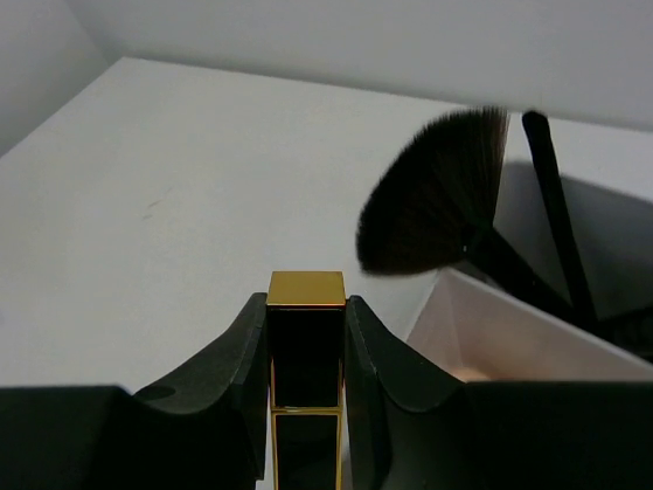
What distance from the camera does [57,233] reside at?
48.4 cm

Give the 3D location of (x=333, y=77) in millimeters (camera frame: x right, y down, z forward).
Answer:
(8, -185, 508)

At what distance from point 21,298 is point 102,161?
0.635 feet

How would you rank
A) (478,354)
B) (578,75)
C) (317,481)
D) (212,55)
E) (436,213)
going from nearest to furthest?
(317,481) → (436,213) → (478,354) → (578,75) → (212,55)

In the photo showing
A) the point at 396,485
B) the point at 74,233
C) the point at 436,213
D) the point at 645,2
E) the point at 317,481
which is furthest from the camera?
the point at 74,233

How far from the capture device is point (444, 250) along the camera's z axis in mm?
180

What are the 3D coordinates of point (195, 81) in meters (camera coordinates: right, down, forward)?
(-0.176, -0.220, 0.610)

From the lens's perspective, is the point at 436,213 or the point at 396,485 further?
the point at 436,213

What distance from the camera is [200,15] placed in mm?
565

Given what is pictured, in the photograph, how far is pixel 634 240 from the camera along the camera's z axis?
0.173m

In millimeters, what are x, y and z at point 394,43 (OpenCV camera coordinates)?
(63, -186, 425)

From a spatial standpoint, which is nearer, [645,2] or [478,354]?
[478,354]

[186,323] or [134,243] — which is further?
[134,243]

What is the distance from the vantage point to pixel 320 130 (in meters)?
0.462

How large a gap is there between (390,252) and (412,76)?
322 millimetres

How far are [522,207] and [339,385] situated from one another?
0.110 metres

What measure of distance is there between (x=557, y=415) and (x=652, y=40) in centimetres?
36.4

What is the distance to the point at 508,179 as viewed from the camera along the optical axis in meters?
0.185

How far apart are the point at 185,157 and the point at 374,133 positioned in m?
0.213

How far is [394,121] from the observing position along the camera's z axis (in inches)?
17.21

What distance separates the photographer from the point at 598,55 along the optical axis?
0.328m

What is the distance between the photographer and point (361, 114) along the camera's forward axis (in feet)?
1.505

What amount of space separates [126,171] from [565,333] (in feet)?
1.604
